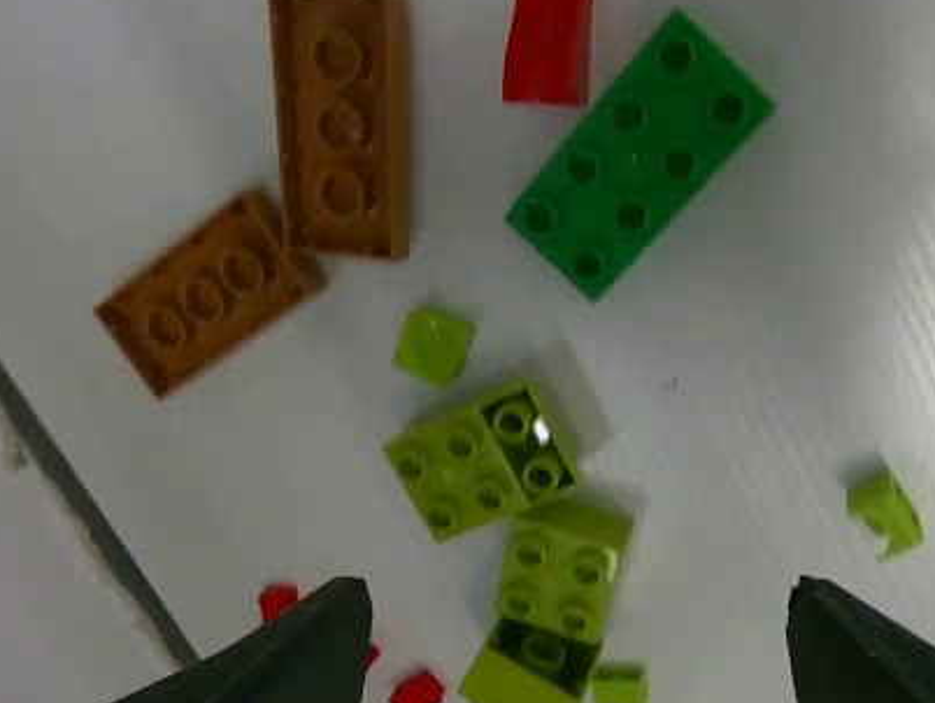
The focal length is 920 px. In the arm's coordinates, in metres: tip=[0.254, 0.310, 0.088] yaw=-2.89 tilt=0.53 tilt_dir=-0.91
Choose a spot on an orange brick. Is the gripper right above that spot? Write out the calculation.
Orange brick: at (340, 43)
Where the gripper would land: (668, 403)
Error right in the picture ~ -0.081 m
Error up in the picture ~ 0.089 m
Picture right, in the arm's axes = (cos(yaw), sin(yaw)) = (cos(-2.89), sin(-2.89)) = (-0.969, -0.249)
Picture up, in the arm's axes = (-sin(yaw), cos(yaw)) = (0.249, -0.969)
Move = error right * picture right + error up * picture up = -0.081 * (-0.969, -0.249) + 0.089 * (0.249, -0.969) = (0.101, -0.066) m
New position = tip + move = (0.254, 0.310) + (0.101, -0.066) = (0.355, 0.244) m
Distance to move = sqrt(0.101**2 + (-0.066)**2) = 0.121 m
Lined up (within 0.02 m)? 0.121 >= 0.02, so no
